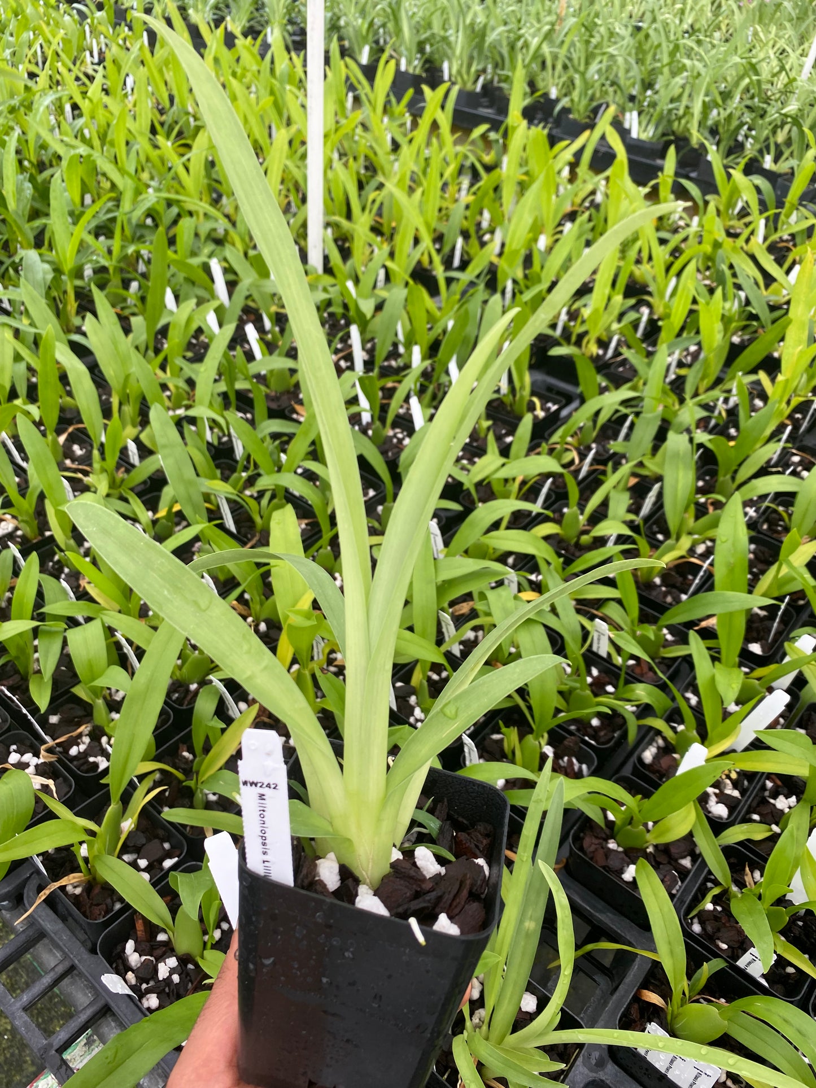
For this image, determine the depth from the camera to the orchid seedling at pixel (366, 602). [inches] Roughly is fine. 15
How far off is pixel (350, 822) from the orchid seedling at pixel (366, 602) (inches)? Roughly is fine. 3
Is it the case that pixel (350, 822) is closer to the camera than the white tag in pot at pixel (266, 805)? No.
